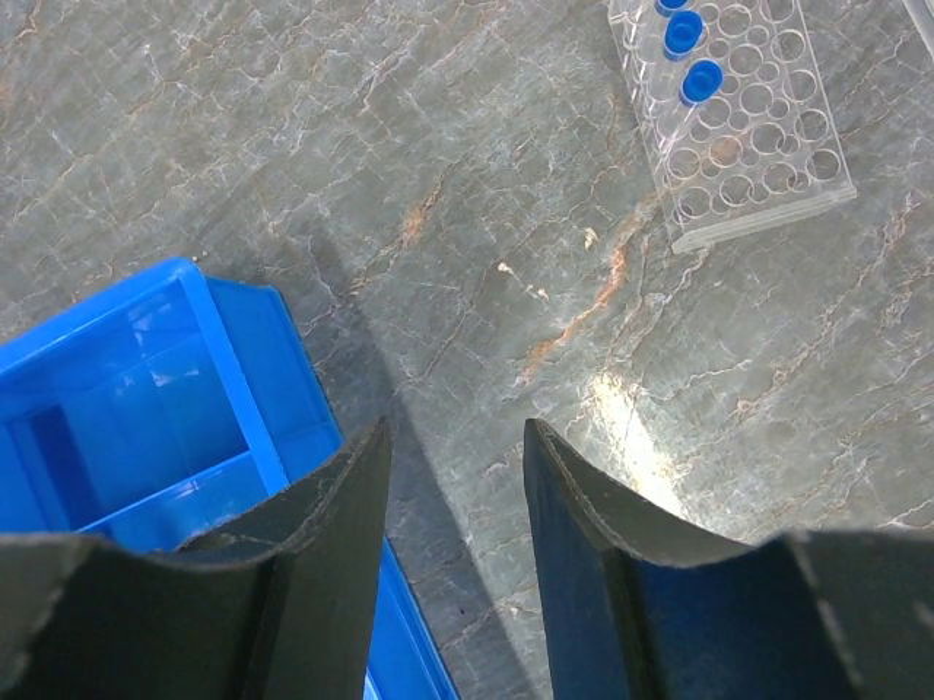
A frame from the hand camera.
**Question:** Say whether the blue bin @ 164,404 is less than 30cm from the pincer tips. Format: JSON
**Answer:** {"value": true}

